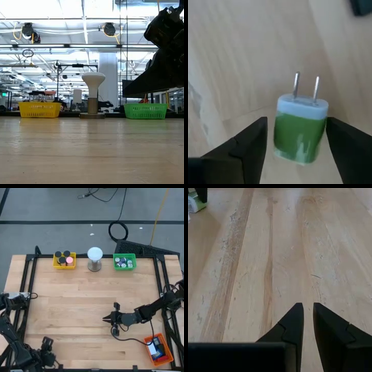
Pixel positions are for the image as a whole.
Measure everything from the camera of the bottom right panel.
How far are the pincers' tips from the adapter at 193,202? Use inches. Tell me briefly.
The adapter at 193,202 is located 13.4 inches from the end effector's fingertips.

